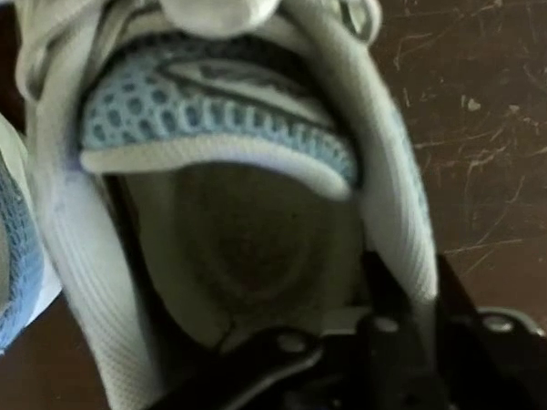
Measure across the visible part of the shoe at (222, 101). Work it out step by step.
Actual size ≈ 6.6 cm
Edge pixels: (32, 160), (370, 56)
Size in pixels = sqrt((370 - 32)^2 + (160 - 56)^2) = 354 px
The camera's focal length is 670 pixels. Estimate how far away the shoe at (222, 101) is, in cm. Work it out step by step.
Depth = focal length * actual size / size in pixels = 670 * 6.6 / 354 = 12.5 cm
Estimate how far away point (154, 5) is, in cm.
12.1
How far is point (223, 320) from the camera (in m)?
0.164
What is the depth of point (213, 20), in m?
0.115
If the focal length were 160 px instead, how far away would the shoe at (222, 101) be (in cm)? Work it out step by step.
Depth = focal length * actual size / size in pixels = 160 * 6.6 / 354 = 3.0 cm
